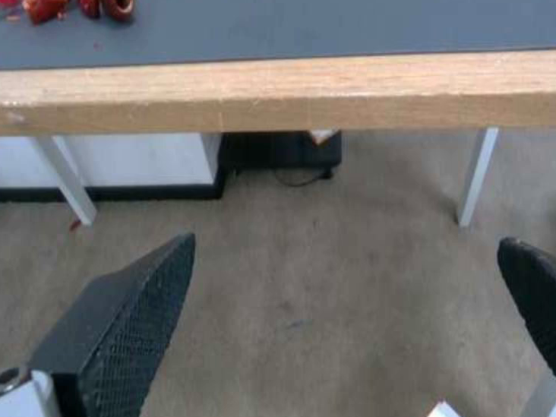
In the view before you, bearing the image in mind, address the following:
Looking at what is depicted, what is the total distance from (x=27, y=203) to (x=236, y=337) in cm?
89.5

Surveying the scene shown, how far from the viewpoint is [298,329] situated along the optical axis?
95.3 cm

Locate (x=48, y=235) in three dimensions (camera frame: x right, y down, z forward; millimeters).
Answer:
(-736, 68, 1260)

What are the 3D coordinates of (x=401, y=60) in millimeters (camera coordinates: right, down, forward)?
(83, -74, 243)

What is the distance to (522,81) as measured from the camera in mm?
211

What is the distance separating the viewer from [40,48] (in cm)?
32.6

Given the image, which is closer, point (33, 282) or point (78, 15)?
point (78, 15)

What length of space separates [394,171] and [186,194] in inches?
27.58

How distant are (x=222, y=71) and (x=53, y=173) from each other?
3.488 feet

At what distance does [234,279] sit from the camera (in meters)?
1.068

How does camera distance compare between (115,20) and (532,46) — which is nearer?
(532,46)

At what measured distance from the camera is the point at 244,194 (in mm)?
1251

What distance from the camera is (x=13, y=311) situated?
1.110m

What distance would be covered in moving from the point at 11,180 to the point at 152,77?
131.5 cm

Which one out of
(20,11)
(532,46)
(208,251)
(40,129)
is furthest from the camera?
(208,251)

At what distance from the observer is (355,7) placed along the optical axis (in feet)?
0.967

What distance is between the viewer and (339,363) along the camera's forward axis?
88.7cm

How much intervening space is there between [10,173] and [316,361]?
112.0cm

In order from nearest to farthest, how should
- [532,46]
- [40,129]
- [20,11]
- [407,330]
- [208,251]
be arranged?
[532,46] → [40,129] → [20,11] → [407,330] → [208,251]

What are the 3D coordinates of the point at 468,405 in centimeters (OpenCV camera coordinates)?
(42.8, 33.3, 77.5)

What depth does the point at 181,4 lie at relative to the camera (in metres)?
0.345

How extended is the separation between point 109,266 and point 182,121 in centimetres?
101.3
